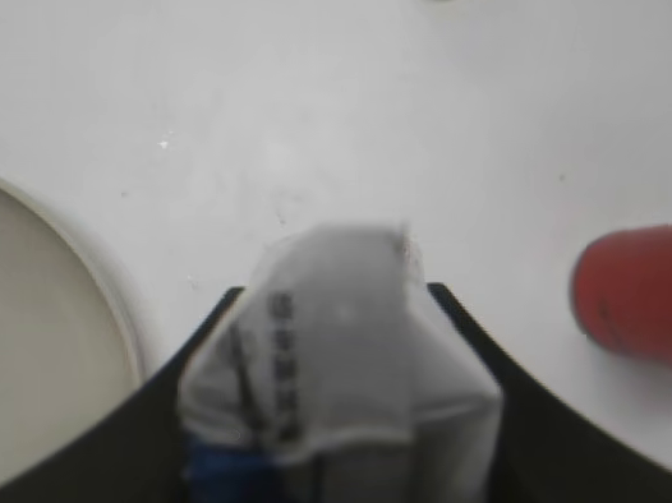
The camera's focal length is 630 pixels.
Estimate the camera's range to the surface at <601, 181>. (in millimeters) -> Looks like 272 mm.
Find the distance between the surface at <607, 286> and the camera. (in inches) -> Around 10.2 in.
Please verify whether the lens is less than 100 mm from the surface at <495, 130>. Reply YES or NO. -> NO
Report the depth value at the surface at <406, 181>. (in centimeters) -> 25.9 cm from the camera.
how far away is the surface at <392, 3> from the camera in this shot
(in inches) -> Its depth is about 10.6 in.
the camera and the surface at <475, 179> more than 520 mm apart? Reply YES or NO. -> NO
